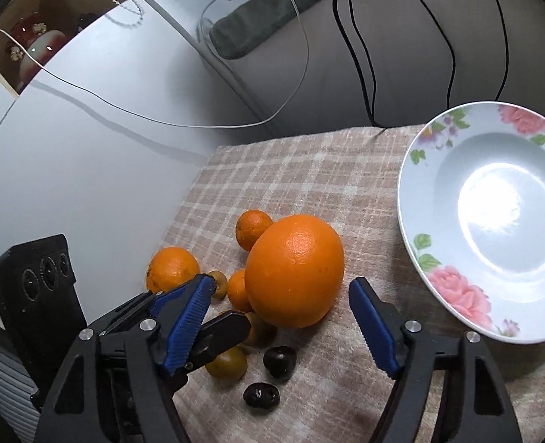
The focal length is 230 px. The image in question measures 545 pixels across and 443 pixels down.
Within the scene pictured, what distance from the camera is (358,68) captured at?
158 mm

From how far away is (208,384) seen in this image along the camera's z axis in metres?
0.17

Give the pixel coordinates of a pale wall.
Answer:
(71, 152)

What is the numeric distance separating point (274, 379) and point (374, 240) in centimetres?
12.9

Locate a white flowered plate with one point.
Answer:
(500, 223)

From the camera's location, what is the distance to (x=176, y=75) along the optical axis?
345mm

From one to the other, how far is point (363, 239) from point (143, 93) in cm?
40.8

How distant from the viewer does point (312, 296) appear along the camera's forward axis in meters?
0.12

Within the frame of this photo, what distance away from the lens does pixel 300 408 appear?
0.12m

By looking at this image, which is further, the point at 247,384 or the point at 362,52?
the point at 362,52

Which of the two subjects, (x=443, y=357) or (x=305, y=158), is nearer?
(x=443, y=357)

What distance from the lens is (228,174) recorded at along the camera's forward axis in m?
0.34

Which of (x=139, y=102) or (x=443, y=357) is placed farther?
(x=139, y=102)

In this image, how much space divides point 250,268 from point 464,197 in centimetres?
15.6

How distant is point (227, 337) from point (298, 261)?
56 mm

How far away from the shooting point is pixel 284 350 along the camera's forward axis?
138 millimetres

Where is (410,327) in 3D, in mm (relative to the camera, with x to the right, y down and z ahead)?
(51, 40, 68)

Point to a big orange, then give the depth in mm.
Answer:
(295, 269), 122 mm

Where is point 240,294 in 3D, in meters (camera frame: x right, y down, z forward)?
(-0.026, 0.058, 0.174)

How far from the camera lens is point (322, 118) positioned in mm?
406
